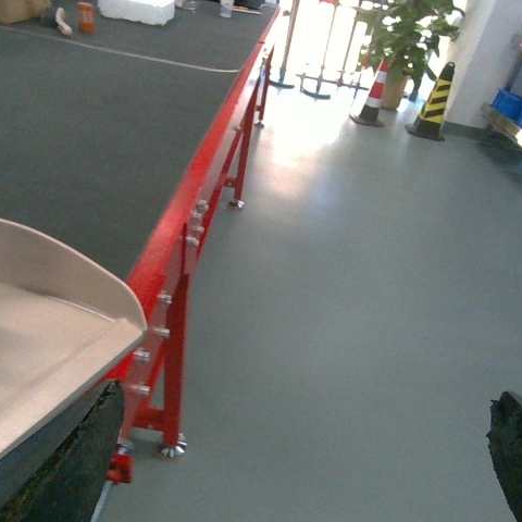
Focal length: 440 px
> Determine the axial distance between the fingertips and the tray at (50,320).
Approximately 18.3 centimetres.
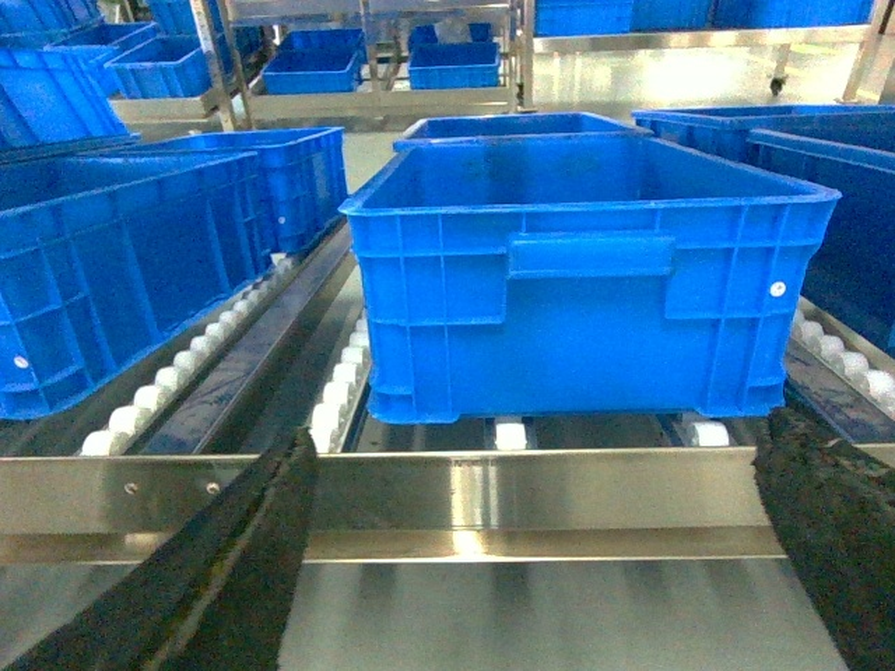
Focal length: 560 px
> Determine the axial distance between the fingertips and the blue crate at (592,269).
Approximately 25.3 centimetres.
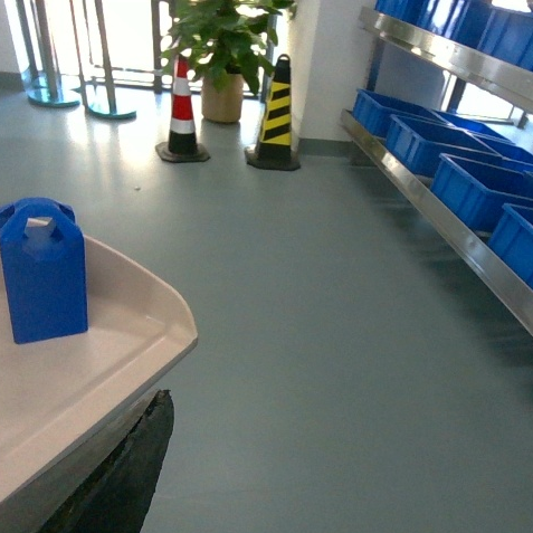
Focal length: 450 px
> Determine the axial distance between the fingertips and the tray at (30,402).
Approximately 10.8 centimetres.
